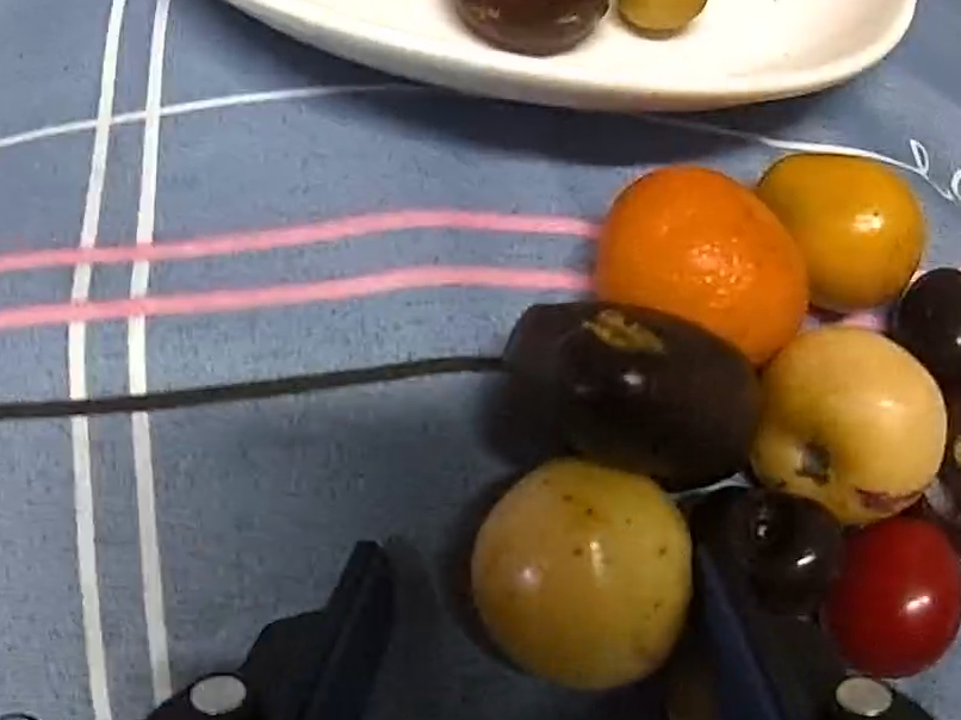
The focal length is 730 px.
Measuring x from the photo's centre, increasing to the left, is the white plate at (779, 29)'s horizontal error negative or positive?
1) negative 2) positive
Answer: 1
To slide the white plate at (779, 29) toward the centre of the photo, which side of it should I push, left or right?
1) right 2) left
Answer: 1
